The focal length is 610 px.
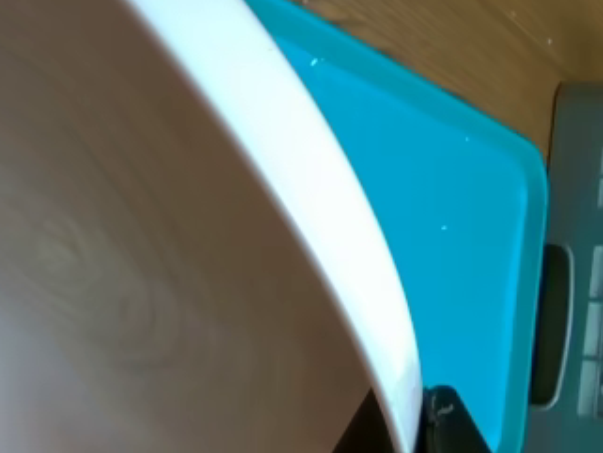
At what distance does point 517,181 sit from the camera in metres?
0.53

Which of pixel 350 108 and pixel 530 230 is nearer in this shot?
pixel 350 108

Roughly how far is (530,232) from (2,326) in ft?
1.53

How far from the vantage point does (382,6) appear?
1.323 feet

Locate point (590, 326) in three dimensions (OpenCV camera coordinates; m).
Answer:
(0.262, 0.092, 0.523)

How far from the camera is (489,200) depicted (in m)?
0.50

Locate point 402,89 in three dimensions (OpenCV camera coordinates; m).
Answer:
(0.069, -0.093, 0.406)

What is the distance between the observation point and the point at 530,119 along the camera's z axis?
54.8 cm

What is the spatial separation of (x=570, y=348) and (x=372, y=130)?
29.9 cm

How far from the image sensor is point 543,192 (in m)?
0.54

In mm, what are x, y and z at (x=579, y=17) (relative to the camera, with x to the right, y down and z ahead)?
(298, -225, 606)

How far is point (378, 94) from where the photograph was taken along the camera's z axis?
15.70 inches

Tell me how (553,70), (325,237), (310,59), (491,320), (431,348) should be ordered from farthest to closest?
(553,70), (491,320), (431,348), (310,59), (325,237)

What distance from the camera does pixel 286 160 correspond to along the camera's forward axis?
6.4cm

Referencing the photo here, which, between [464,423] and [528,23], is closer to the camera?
[464,423]

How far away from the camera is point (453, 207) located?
1.513 ft

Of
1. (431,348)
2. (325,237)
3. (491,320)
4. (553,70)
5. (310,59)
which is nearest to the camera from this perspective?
(325,237)

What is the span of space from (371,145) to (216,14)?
1.113ft

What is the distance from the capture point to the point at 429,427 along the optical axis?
7.6cm

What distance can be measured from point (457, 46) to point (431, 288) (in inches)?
7.50

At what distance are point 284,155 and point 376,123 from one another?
1.130ft

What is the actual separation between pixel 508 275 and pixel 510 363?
0.08 meters
